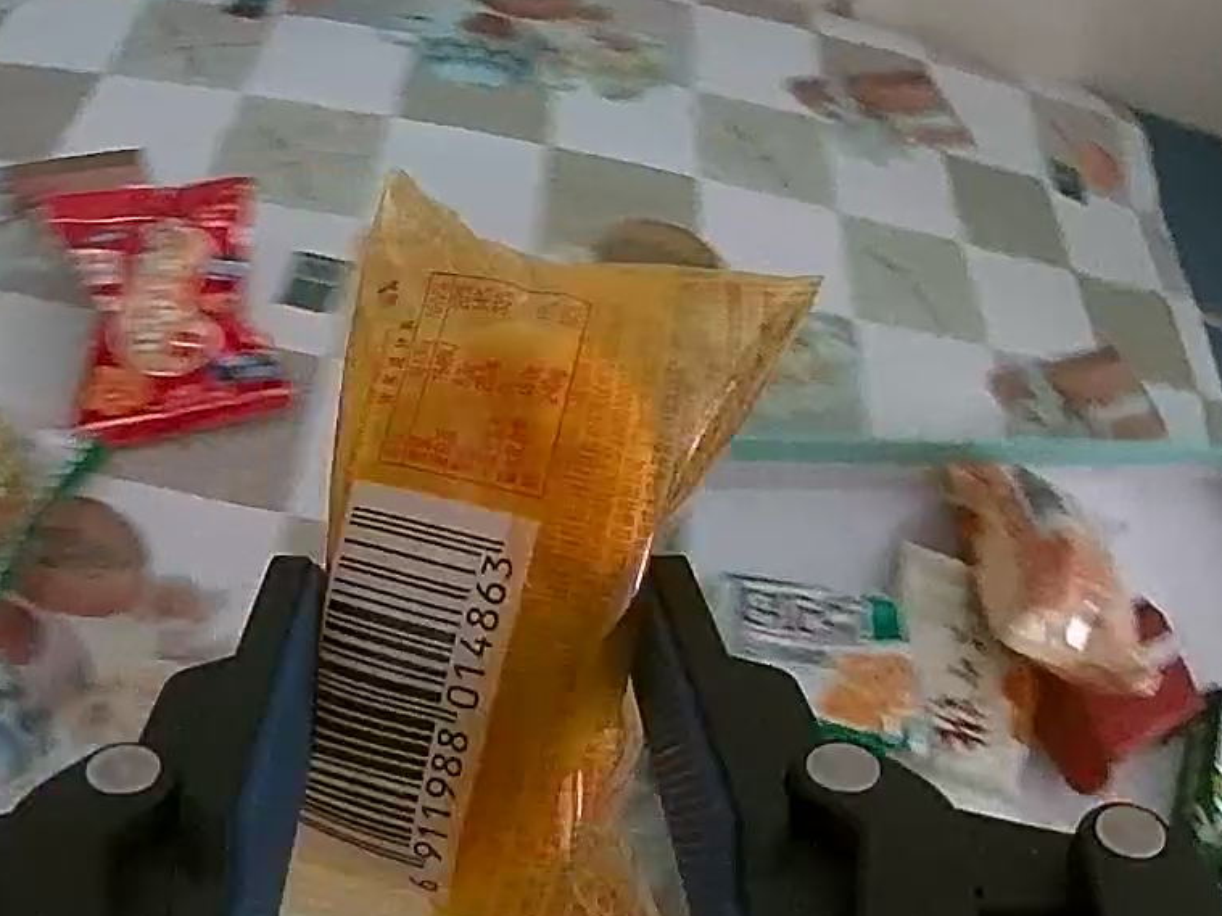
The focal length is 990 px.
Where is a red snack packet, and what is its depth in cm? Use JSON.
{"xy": [165, 259], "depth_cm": 30.0}
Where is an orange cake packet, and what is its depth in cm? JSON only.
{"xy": [532, 412], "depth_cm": 11.1}
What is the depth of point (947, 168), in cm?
44.0
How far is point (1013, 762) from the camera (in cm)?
25.3
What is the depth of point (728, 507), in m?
0.316
